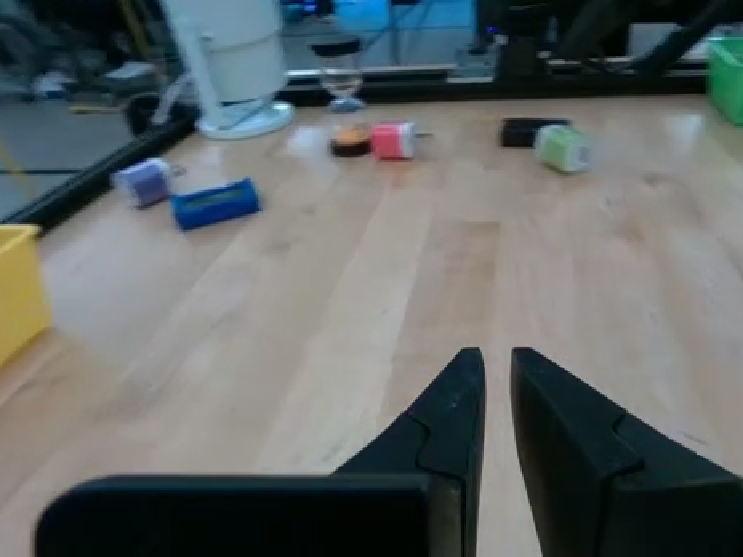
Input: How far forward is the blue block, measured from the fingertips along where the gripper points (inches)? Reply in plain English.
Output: The blue block lies ahead of the gripper tips, along the gripper axis, by 11.3 inches.
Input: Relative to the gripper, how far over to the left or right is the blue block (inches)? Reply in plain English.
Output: The left-right offset of the blue block with respect to the end effector is 6.8 inches left.
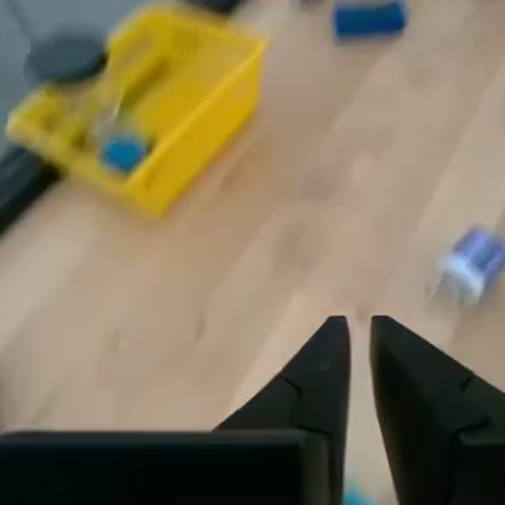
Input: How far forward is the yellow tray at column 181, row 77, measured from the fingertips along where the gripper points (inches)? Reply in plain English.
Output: The yellow tray lies ahead of the gripper tips, along the gripper axis, by 12.8 inches.
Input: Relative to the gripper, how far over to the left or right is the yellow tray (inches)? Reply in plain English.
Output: The left-right offset of the yellow tray with respect to the end effector is 4.8 inches left.
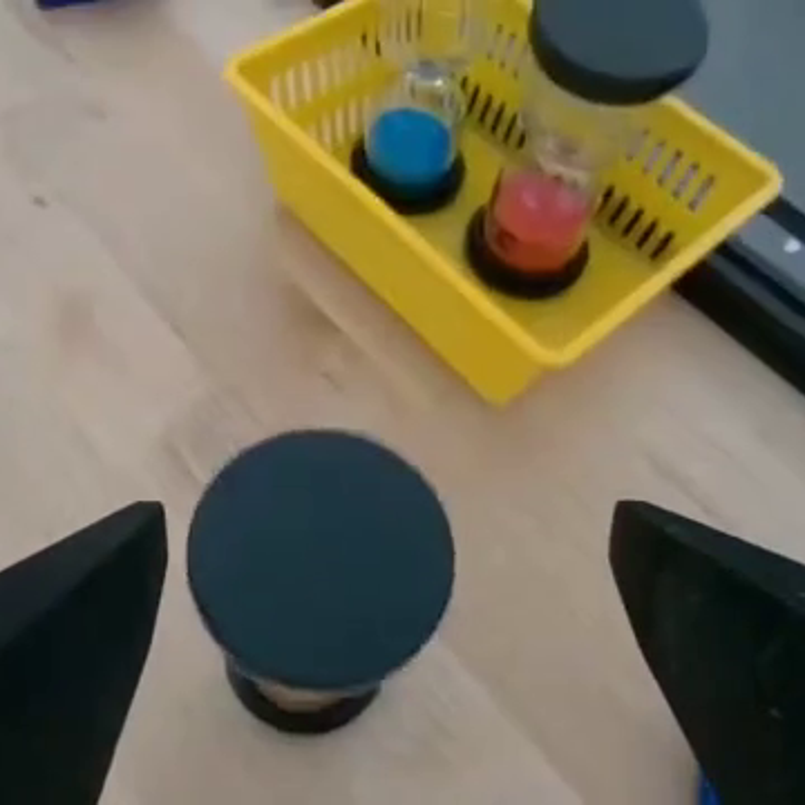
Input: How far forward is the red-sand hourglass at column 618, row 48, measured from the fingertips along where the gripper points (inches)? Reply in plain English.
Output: The red-sand hourglass at column 618, row 48 lies ahead of the gripper tips, along the gripper axis, by 4.1 inches.
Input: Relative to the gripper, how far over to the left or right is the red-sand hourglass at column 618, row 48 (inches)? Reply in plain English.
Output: The left-right offset of the red-sand hourglass at column 618, row 48 with respect to the end effector is 2.6 inches right.
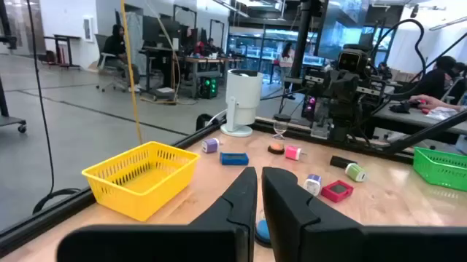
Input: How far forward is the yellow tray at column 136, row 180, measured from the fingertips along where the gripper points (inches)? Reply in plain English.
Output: The yellow tray lies ahead of the gripper tips, along the gripper axis, by 10.5 inches.
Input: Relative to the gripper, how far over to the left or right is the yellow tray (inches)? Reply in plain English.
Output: The left-right offset of the yellow tray with respect to the end effector is 7.3 inches left.
